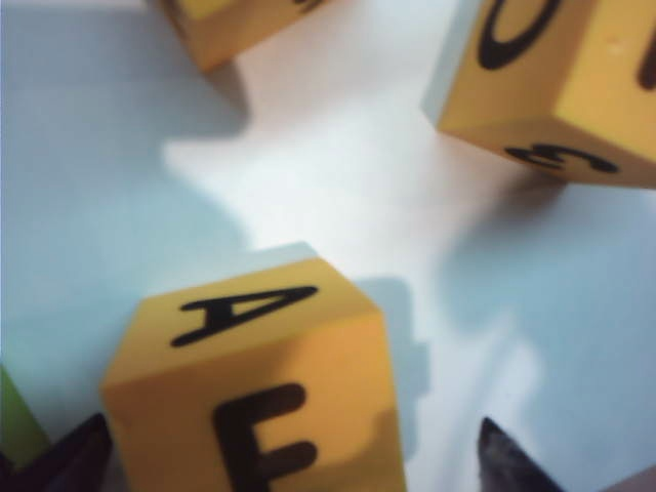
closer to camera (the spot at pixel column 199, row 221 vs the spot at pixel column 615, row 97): the spot at pixel column 615, row 97
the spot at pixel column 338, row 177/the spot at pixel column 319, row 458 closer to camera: the spot at pixel column 319, row 458
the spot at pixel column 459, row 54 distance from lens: 132mm
